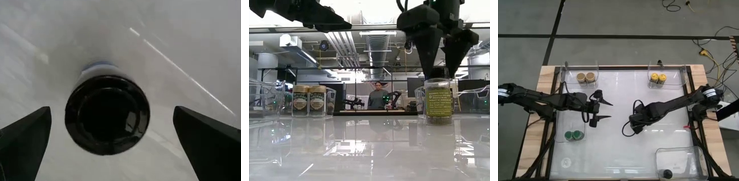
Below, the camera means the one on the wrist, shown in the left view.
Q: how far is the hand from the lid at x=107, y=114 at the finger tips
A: around 1.7 cm
